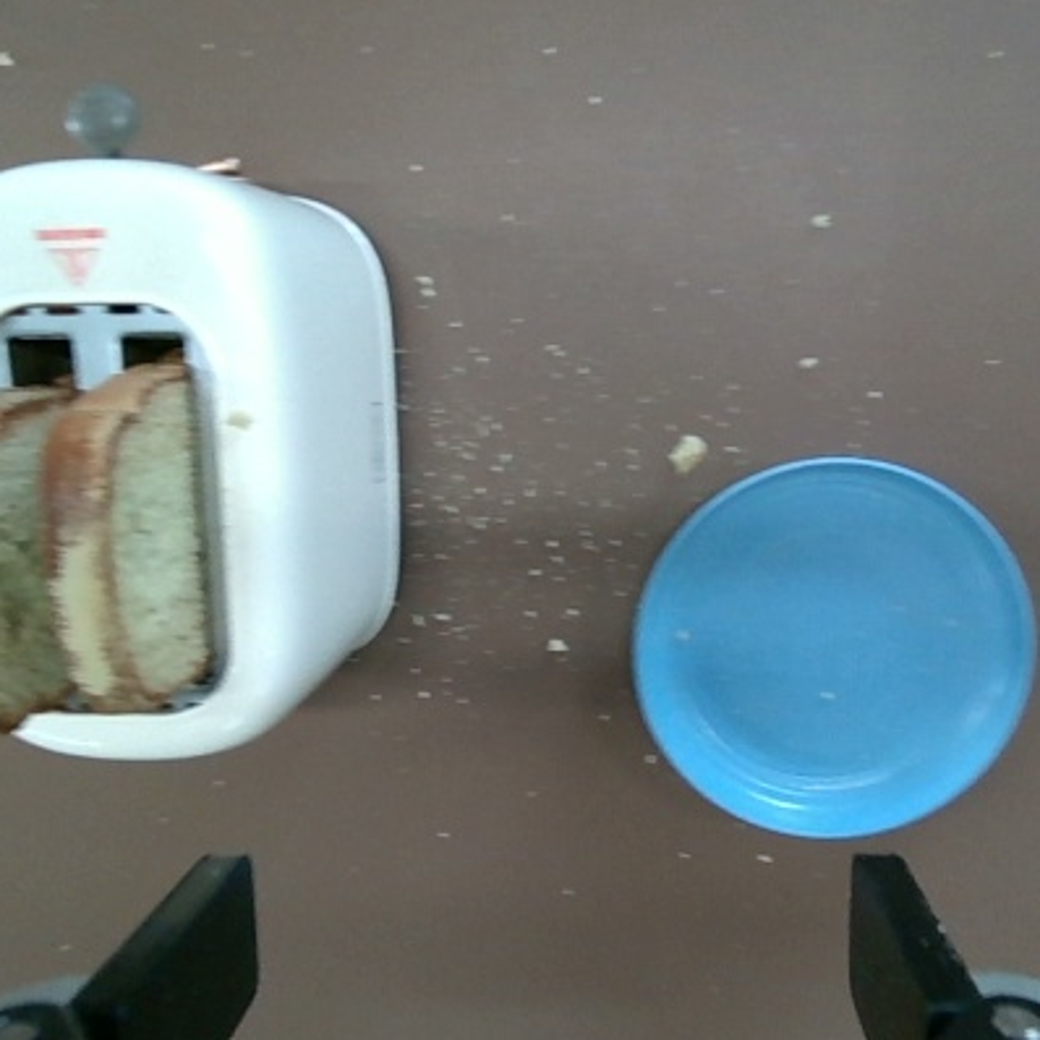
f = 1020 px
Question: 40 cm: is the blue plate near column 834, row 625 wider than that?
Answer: no

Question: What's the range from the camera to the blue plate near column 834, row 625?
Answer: 20.5 in

